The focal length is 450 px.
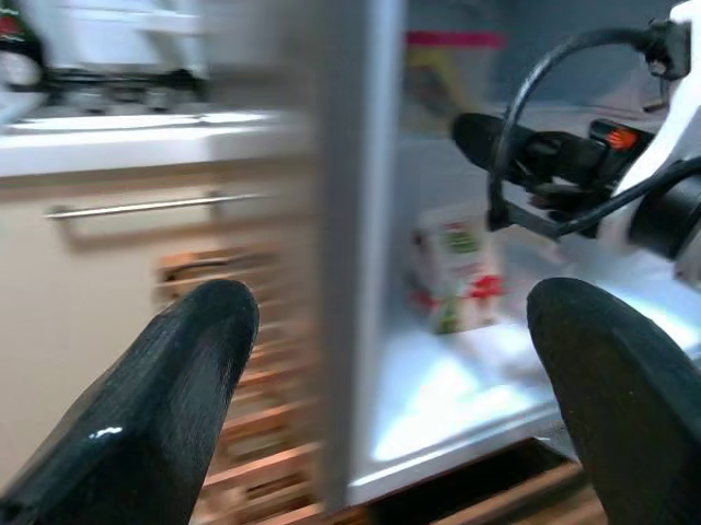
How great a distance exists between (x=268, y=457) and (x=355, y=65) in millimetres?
269

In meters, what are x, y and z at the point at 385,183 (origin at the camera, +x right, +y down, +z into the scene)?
(0.015, -0.039, 0.209)

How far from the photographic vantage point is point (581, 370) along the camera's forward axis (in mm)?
80

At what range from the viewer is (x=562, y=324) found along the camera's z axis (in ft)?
0.280

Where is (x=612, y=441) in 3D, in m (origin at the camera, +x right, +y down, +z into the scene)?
(0.043, 0.029, 0.072)

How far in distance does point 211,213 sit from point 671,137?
559 mm

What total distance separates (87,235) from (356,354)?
0.484 metres

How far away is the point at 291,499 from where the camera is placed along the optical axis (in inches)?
12.42

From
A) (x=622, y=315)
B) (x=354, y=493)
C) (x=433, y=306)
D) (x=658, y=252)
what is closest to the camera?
(x=622, y=315)

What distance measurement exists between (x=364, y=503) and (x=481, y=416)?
0.350ft

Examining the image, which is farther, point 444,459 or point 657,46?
point 444,459

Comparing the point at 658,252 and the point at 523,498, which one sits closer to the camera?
the point at 658,252

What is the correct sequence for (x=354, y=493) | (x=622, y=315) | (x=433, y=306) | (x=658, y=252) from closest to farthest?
(x=622, y=315), (x=658, y=252), (x=354, y=493), (x=433, y=306)

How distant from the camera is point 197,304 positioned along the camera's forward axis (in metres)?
0.081

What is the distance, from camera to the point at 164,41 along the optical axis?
86.1 cm

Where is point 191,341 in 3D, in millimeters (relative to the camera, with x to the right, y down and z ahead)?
(-26, 12, 70)

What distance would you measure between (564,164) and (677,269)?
0.258 feet

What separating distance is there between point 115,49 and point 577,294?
1.016 metres

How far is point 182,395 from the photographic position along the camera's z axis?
66 mm

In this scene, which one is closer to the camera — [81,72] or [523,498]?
[523,498]

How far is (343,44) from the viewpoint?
165mm

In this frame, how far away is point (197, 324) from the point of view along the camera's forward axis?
0.075 metres

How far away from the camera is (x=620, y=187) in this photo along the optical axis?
219 mm
